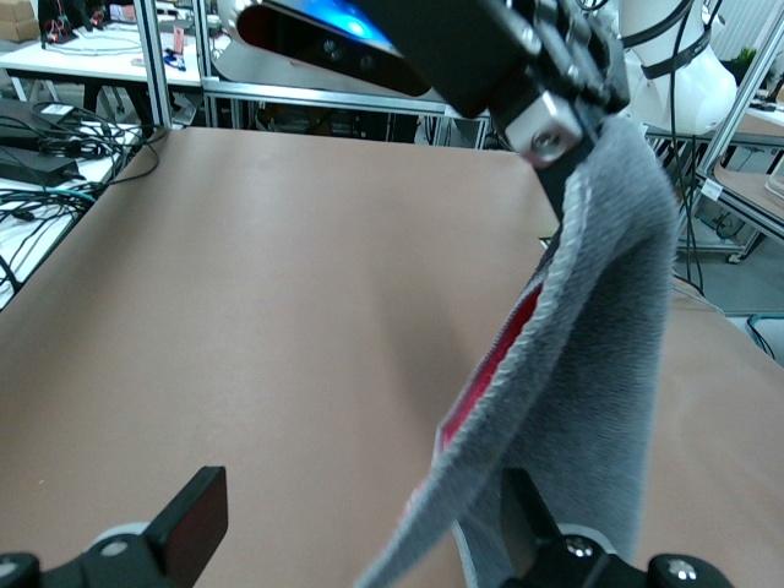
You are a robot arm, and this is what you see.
What left-right shift would put the TCP in line with the grey towel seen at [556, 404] (cm)?
7.1 cm to the right
Is moving up or moving down in the wrist cam view what aims the gripper at the grey towel?
Up
How far is it, along the gripper's heading, from the fingertips to the grey towel (cm)?
1.8 cm
